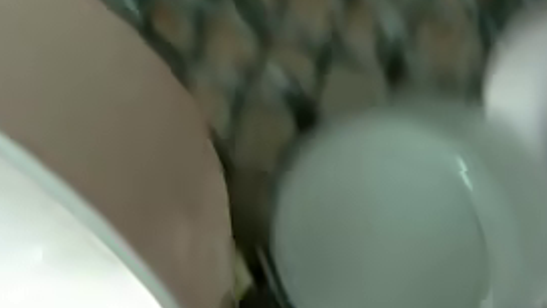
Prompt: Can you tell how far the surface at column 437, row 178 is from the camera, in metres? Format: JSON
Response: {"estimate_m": 0.240}

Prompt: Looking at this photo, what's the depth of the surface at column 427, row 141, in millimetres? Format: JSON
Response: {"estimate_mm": 245}

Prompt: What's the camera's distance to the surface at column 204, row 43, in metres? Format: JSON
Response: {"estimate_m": 0.365}

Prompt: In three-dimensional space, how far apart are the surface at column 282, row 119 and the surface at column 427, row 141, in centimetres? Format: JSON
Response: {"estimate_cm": 12.2}

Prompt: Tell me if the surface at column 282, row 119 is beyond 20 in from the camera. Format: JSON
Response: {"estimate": false}

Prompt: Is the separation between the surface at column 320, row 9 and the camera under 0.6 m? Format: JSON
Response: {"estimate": true}

